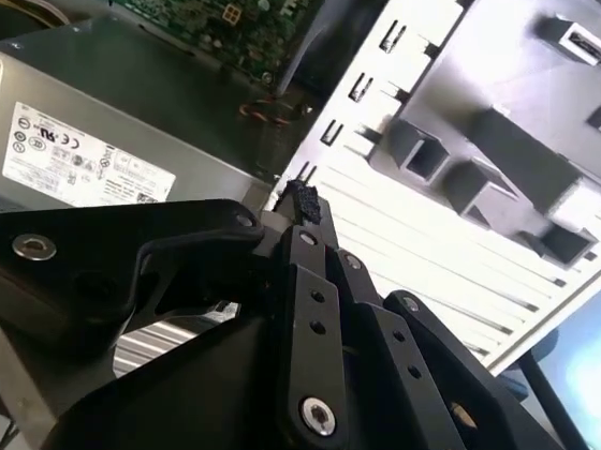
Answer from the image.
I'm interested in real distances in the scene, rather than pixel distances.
Query: distance between the spot at pixel (431, 305) and the spot at pixel (318, 348)? Round it. Reply in plain English.
Result: The distance is about 17 inches.
Query: From the camera's viewpoint, is the spot at pixel (179, 62) closer in than the spot at pixel (325, 395)?
Result: No
Query: What distance separates the spot at pixel (268, 53) from the camera? Round it. Reply in plain English.
Result: Estimated at 12 inches.
